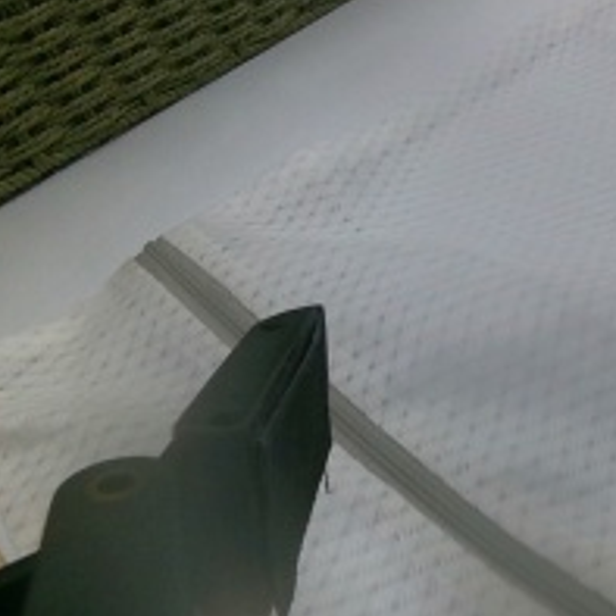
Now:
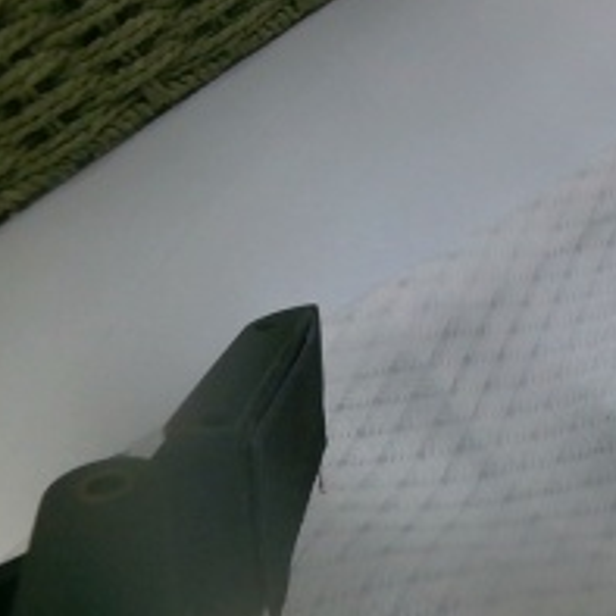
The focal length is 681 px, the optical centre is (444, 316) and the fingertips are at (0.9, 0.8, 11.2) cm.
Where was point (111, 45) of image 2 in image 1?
[127, 66]
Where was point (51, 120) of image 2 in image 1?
[88, 109]
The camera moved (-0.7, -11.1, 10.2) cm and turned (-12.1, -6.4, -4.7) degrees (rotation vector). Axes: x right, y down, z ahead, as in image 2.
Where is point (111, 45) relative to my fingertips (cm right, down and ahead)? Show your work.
Match in image 1: (127, 66)
Lens distortion: small
With the camera's turn undone = (127, 66) rotated by (12.1, 6.4, 4.7) degrees = (215, -122)
Shift in y = -122 - 45 = -167 px
Pixels from centre = -122 - 316 = -438 px
Depth = (focal length · move down - pixels from centre · move ahead) / shift = (681 · (-11.1) - (-438) · 10.2) / (-167) = (-7559.1 - (-4467.6)) / (-167) = -3091.5 / (-167) = 18.5 cm
Right of the camera ≈ -9.2 cm
Down from the camera ≈ -7.5 cm
Offset = (right, down, depth) - fingertips = (-9.2, -7.5, 18.5) - (0.9, 0.8, 11.2) = (-10.1, -8.3, 7.3) cm
If I closed now, would that point be between the fingertips? no
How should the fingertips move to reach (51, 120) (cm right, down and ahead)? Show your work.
Match in image 1: (88, 109)
Lens distortion: small
With the camera's turn undone = (88, 109) rotated by (12.1, 6.4, 4.7) degrees = (176, -74)
Shift in y = -74 - 120 = -194 px
Pixels from centre = -74 - 316 = -390 px
Depth = (focal length · move down - pixels from centre · move ahead) / shift = (681 · (-11.1) - (-390) · 10.2) / (-194) = (-7559.1 - (-3978)) / (-194) = -3581.1 / (-194) = 18.5 cm
Right of the camera = (x - centre x) · depth / focal length = (51 - 444) · 18.5 / 681 = -10.7 cm
Down from the camera = (y - centre y) · depth / focal length = (120 - 316) · 18.5 / 681 = -5.3 cm
Offset = (right, down, depth) - fingertips = (-10.7, -5.3, 18.5) - (0.9, 0.8, 11.2) = (-11.6, -6.1, 7.3) cm
If I closed now, would that point be between the fingertips? no
